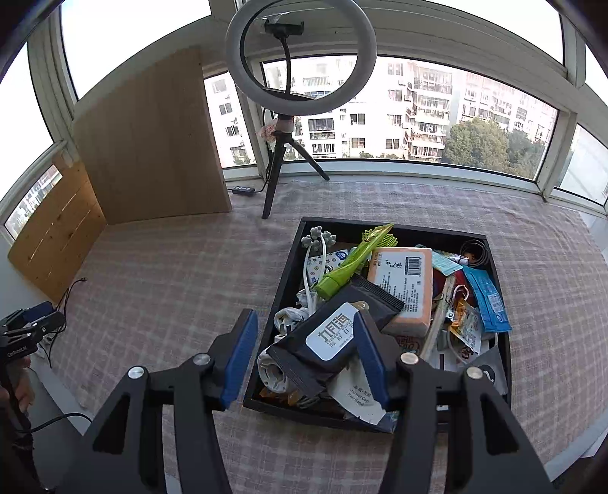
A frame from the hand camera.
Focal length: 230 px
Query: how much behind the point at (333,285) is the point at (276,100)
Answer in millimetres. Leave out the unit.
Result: 63
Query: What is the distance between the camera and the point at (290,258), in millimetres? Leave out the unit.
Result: 362
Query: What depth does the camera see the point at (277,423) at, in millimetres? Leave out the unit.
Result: 249
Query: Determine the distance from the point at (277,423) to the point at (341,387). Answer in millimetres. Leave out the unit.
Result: 114
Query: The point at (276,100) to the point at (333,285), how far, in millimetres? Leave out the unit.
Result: 323
